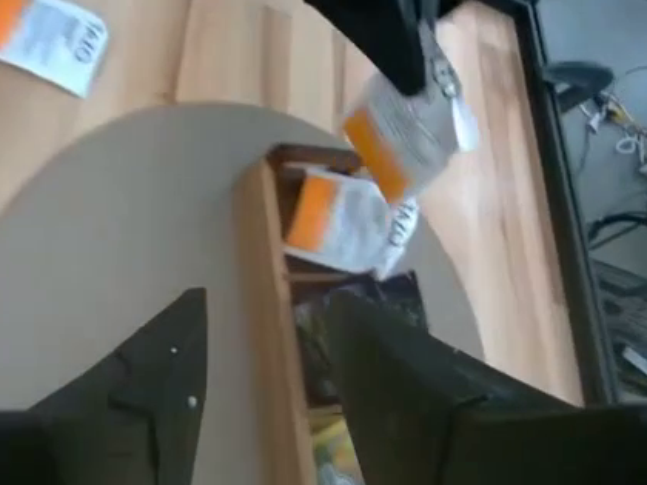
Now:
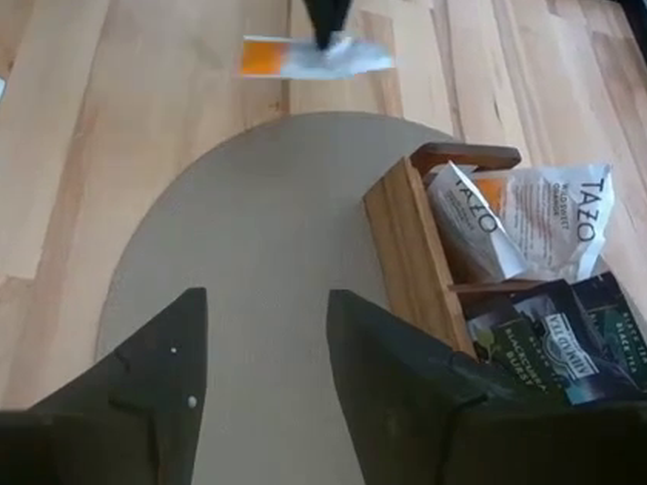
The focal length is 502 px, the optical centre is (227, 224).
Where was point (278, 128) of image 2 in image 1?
[161, 113]
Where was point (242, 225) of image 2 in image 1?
[112, 210]
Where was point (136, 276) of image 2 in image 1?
[1, 254]
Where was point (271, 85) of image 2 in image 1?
[160, 74]
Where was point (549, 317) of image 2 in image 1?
hidden
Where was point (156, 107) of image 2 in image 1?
[38, 89]
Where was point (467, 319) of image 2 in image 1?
[294, 305]
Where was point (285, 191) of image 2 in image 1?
[158, 179]
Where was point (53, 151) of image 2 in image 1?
out of view
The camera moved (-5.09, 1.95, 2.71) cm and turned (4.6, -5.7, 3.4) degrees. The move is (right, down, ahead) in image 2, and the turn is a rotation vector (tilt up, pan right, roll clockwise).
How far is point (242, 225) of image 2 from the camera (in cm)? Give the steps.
In image 1: (112, 210)
Lens distortion: small
Without the rotation = (112, 210) rotated by (-4.6, 5.7, -3.4) degrees = (164, 256)
Disparity in x = 164 − 242 = -78 px
Pixels from centre = 164 − 227 = -63 px
Depth = (focal length × move right − pixels from centre × move ahead) ÷ disparity = (502 × (-5.09) − (-63) × 2.71) ÷ (-78) = (-2555.18 − (-170.73)) ÷ (-78) = -2384.45 ÷ (-78) = 30.6 cm
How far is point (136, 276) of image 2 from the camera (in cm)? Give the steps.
In image 1: (1, 254)
Lens distortion: small
Without the rotation = (1, 254) rotated by (-4.6, 5.7, -3.4) degrees = (60, 304)
Disparity in x = 60 − 136 = -76 px
Pixels from centre = 60 − 227 = -167 px
Depth = (focal length × move right − pixels from centre × move ahead) ÷ disparity = (502 × (-5.09) − (-167) × 2.71) ÷ (-76) = (-2555.18 − (-452.57)) ÷ (-76) = -2102.61 ÷ (-76) = 27.7 cm
